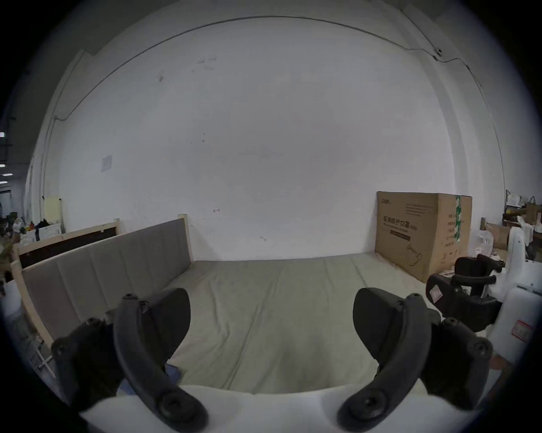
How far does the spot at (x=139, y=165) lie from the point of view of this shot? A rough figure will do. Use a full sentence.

In camera coordinates, the spot at (x=139, y=165) has a depth of 1059 mm.

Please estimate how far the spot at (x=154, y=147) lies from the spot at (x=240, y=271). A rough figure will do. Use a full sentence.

Between the spot at (x=154, y=147) and the spot at (x=240, y=271), the distance is 1228 mm.

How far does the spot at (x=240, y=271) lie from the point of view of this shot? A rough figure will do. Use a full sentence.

The spot at (x=240, y=271) is at a depth of 969 mm.

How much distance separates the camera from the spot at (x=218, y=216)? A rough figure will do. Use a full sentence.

Relative to the camera, the spot at (x=218, y=216) sits at a depth of 1131 mm.

